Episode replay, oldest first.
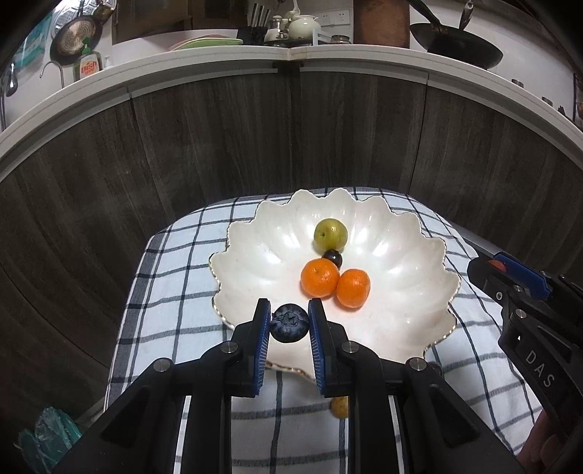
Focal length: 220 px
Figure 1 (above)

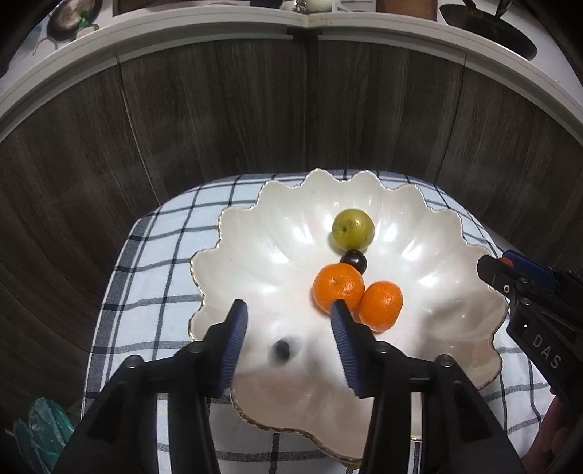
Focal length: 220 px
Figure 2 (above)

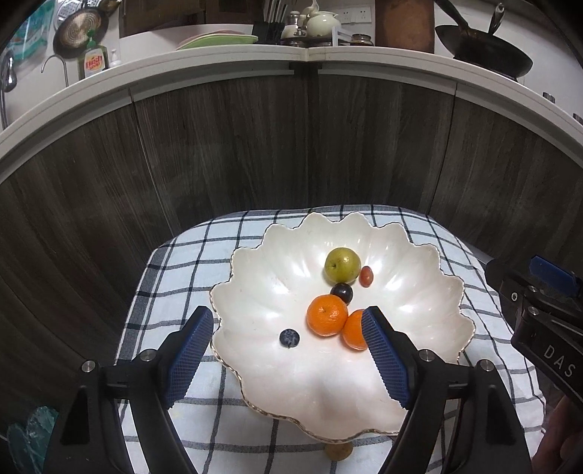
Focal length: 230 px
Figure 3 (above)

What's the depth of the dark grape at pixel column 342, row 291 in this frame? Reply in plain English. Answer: About 0.266m.
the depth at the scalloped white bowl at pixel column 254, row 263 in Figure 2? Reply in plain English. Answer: I'd say 0.227m.
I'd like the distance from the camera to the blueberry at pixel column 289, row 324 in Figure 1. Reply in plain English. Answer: It's roughly 0.109m from the lens.
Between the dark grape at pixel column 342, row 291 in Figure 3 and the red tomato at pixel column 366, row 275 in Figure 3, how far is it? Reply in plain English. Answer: Just about 0.054m.
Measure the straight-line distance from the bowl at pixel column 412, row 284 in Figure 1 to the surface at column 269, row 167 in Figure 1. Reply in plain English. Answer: Best guess: 0.532m.
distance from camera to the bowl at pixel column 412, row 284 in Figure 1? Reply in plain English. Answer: 0.258m or so.
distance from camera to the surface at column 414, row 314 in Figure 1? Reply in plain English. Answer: Approximately 0.226m.
